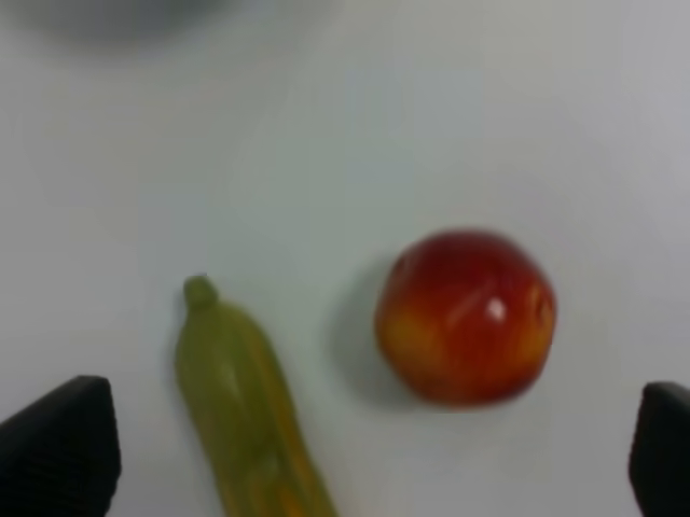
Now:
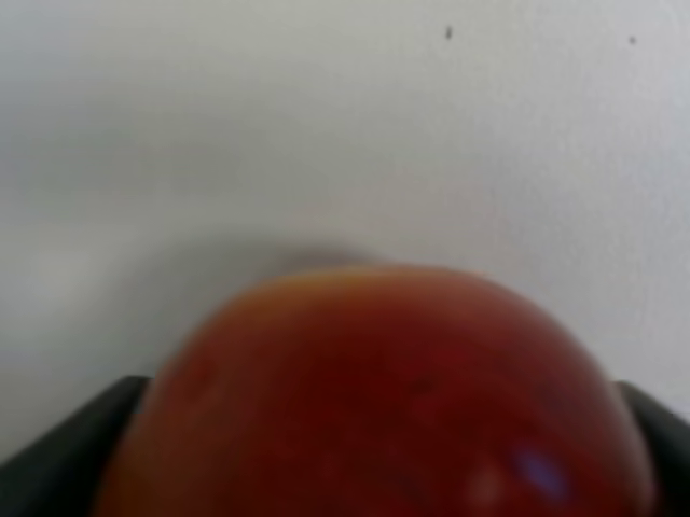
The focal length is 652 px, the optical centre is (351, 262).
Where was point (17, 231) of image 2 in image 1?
[300, 307]
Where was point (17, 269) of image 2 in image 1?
[302, 321]
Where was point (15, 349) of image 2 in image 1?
[304, 353]
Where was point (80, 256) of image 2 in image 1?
[323, 312]
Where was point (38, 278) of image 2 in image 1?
[309, 323]
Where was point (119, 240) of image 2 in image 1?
[336, 304]
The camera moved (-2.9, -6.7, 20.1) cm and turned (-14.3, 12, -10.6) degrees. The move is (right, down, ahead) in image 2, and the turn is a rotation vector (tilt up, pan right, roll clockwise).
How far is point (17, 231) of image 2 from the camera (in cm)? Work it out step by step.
Match in image 1: (300, 307)
Lens distortion: small
Corrected for the turn = (300, 307) rotated by (14.3, -12, 10.6) degrees = (164, 118)
Parallax in x = 164 − 17 = 147 px
Pixels from centre = 164 − 351 = -187 px
Depth = (focal length × move right − pixels from centre × move ahead) ÷ parallax = (652 × (-2.9) − (-187) × 20.1) ÷ 147 = (-1890.8 − (-3758.7)) ÷ 147 = 1867.9 ÷ 147 = 12.7 cm
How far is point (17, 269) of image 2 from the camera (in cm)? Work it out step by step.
Match in image 1: (302, 321)
Lens distortion: small
Corrected for the turn = (302, 321) rotated by (14.3, -12, 10.6) degrees = (164, 133)
Parallax in x = 164 − 17 = 147 px
Pixels from centre = 164 − 351 = -187 px
Depth = (focal length × move right − pixels from centre × move ahead) ÷ parallax = (652 × (-2.9) − (-187) × 20.1) ÷ 147 = (-1890.8 − (-3758.7)) ÷ 147 = 1867.9 ÷ 147 = 12.7 cm
